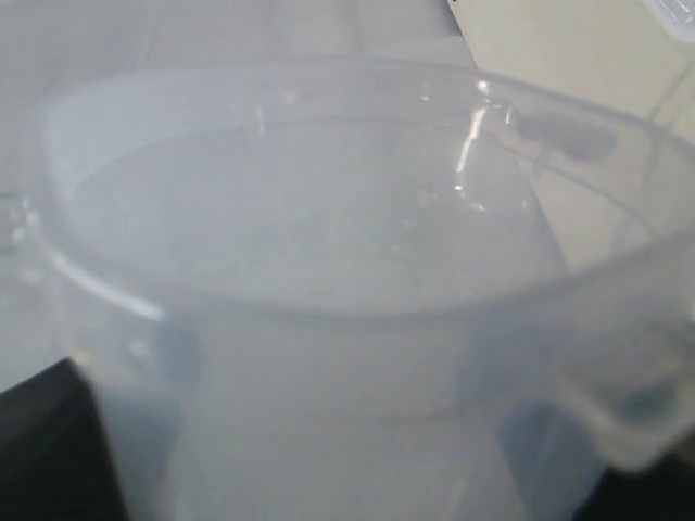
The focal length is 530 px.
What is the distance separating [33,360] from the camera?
0.47 meters

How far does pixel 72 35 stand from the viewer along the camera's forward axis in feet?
2.20

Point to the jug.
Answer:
(326,270)

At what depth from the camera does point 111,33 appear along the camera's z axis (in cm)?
66.9

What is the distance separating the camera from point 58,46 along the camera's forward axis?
0.66m
